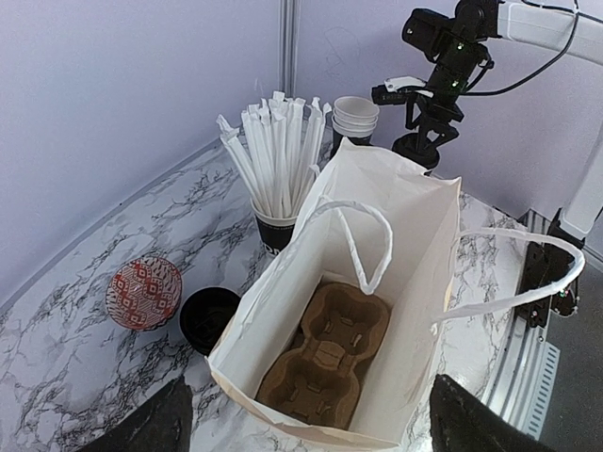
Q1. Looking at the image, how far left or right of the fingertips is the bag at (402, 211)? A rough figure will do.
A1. Right by 9 cm.

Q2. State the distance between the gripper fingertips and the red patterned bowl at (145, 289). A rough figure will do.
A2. About 43 cm.

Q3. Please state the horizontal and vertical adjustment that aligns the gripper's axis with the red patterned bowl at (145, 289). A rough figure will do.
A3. Left by 25 cm, down by 18 cm.

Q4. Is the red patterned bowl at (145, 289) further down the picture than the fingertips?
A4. No.

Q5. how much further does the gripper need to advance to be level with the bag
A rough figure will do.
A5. About 22 cm.

